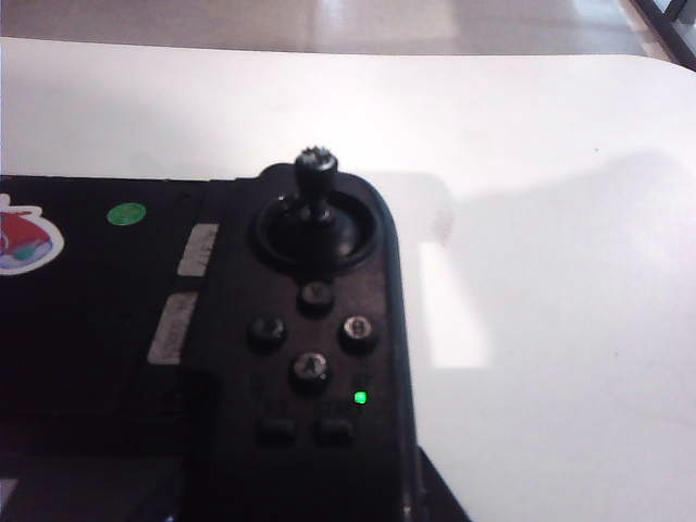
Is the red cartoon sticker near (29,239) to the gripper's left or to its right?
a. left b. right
a
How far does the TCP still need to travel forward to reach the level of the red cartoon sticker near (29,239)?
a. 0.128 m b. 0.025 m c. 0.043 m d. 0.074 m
c
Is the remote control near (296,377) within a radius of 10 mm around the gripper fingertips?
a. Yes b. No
b
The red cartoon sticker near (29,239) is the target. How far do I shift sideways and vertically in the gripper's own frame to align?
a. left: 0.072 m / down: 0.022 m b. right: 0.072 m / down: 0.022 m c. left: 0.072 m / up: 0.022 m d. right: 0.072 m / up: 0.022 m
c
